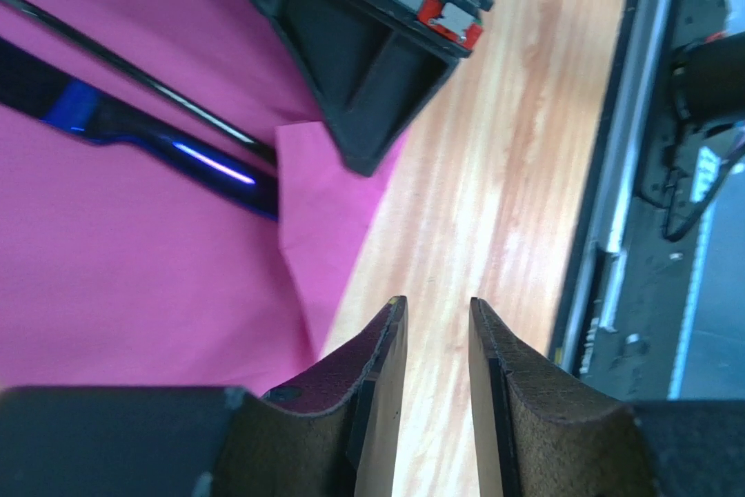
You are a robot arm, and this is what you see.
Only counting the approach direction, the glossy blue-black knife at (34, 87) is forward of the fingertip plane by 2.2in.
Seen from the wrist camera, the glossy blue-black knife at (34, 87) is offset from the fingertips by 5.4in to the left.
